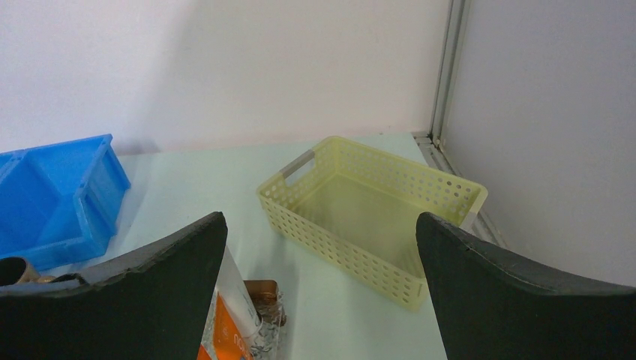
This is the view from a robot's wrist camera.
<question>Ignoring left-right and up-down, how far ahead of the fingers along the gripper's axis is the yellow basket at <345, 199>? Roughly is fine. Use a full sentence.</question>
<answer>The along-axis distance from the fingertips to the yellow basket at <345, 199> works out to 0.26 m.</answer>
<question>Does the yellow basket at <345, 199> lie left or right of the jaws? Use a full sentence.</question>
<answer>Relative to the end effector, the yellow basket at <345, 199> falls on the right.</answer>
